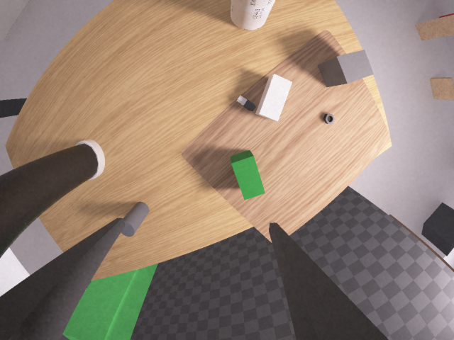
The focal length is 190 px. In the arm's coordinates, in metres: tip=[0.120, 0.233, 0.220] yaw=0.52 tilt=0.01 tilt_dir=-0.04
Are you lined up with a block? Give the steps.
Block: at (247, 174)
Spot straight below the gripper: (214, 147)
Error right in the picture ≈ 0.057 m
Error up in the picture ≈ -0.036 m
Picture right, in the arm's axes = (cos(yaw), sin(yaw)) = (cos(0.52), sin(0.52)) = (0.868, 0.497)
Picture up, in the arm's axes = (-sin(yaw), cos(yaw)) = (-0.497, 0.868)
Move = error right · picture right + error up · picture up = 0.057 · (0.868, 0.497) + (-0.036) · (-0.497, 0.868) = (0.067, -0.003) m
Goal = tip + move = (0.120, 0.233) + (0.067, -0.003) = (0.187, 0.230) m
Length of the move = √(0.067² + (-0.003)²) = 0.067 m
Lined up (within 0.02 m)? 0.067 ≥ 0.02, so no
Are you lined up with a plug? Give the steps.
Plug: at (246, 103)
Spot straight below the gripper: (214, 147)
Error right in the picture ≈ 0.056 m
Error up in the picture ≈ 0.080 m
Picture right, in the arm's axes = (cos(yaw), sin(yaw)) = (cos(0.52), sin(0.52)) = (0.868, 0.497)
Picture up, in the arm's axes = (-sin(yaw), cos(yaw)) = (-0.497, 0.868)
Move = error right · picture right + error up · picture up = 0.056 · (0.868, 0.497) + 0.080 · (-0.497, 0.868) = (0.009, 0.097) m
Goal = tip + move = (0.120, 0.233) + (0.009, 0.097) = (0.129, 0.330) m
Length of the move = √(0.009² + 0.097²) = 0.097 m
Lined up (within 0.02 m)? 0.097 ≥ 0.02, so no
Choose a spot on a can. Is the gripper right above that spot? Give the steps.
Can: at (250, 13)
Spot straight below the gripper: (214, 147)
Error right in the picture ≈ 0.058 m
Error up in the picture ≈ 0.225 m
Picture right, in the arm's axes = (cos(yaw), sin(yaw)) = (cos(0.52), sin(0.52)) = (0.868, 0.497)
Picture up, in the arm's axes = (-sin(yaw), cos(yaw)) = (-0.497, 0.868)
Move = error right · picture right + error up · picture up = 0.058 · (0.868, 0.497) + 0.225 · (-0.497, 0.868) = (-0.061, 0.224) m
Goal = tip + move = (0.120, 0.233) + (-0.061, 0.224) = (0.059, 0.457) m
Length of the move = √((-0.061)² + 0.224²) = 0.232 m
Lined up (within 0.02 m)? 0.232 ≥ 0.02, so no
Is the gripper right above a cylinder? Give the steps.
Cylinder: at (135, 218)
Spot straight below the gripper: (214, 147)
Error right in the picture ≈ -0.155 m
Error up in the picture ≈ -0.121 m
Picture right, in the arm's axes = (cos(yaw), sin(yaw)) = (cos(0.52), sin(0.52)) = (0.868, 0.497)
Picture up, in the arm's axes = (-sin(yaw), cos(yaw)) = (-0.497, 0.868)
Move = error right · picture right + error up · picture up = -0.155 · (0.868, 0.497) + (-0.121) · (-0.497, 0.868) = (-0.074, -0.182) m
Goal = tip + move = (0.120, 0.233) + (-0.074, -0.182) = (0.046, 0.051) m
Length of the move = √((-0.074)² + (-0.182)²) = 0.196 m
Lined up (within 0.02 m)? 0.196 ≥ 0.02, so no
